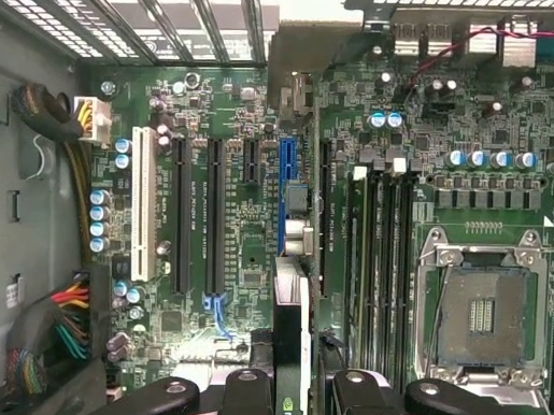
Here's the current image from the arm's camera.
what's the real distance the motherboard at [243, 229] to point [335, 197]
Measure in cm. approx 5.6 cm
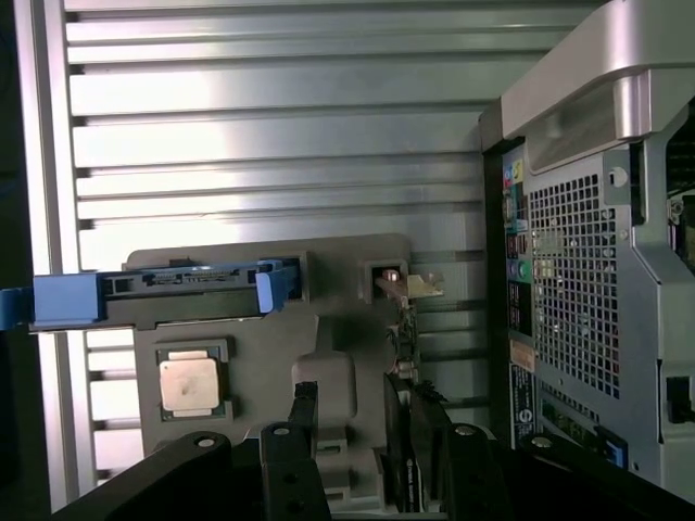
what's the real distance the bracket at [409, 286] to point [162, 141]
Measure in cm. approx 23.6 cm
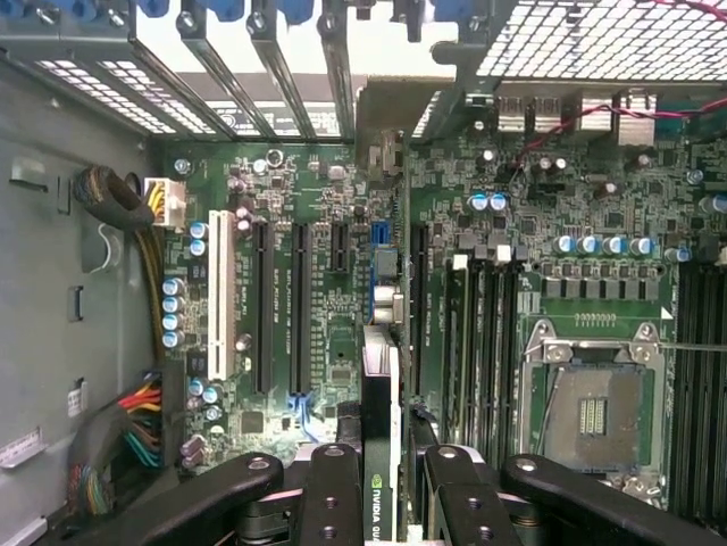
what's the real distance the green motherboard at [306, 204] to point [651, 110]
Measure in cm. approx 17.1 cm
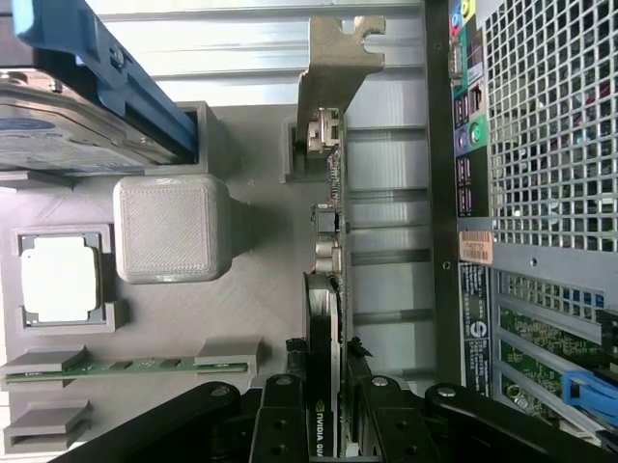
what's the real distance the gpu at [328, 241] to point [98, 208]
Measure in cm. approx 16.2 cm
